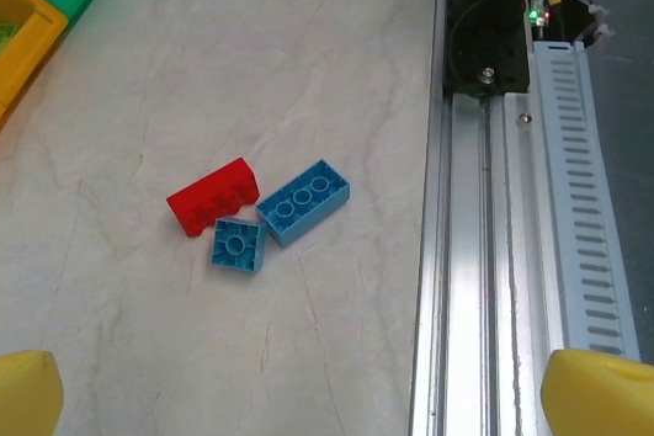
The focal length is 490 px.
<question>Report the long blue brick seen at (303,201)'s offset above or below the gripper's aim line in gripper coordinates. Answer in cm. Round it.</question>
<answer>down by 9cm</answer>
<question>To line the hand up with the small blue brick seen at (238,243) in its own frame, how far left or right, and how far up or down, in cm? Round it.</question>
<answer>left by 4cm / down by 10cm</answer>
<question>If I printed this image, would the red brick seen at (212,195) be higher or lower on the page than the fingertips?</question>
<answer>higher</answer>
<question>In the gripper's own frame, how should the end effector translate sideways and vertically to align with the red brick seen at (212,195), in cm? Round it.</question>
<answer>left by 6cm / down by 8cm</answer>
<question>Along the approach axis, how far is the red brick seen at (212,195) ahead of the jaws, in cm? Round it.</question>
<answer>~24cm</answer>
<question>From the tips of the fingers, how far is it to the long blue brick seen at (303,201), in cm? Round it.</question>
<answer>~27cm</answer>
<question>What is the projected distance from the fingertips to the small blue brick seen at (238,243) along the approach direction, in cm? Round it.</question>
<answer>~22cm</answer>
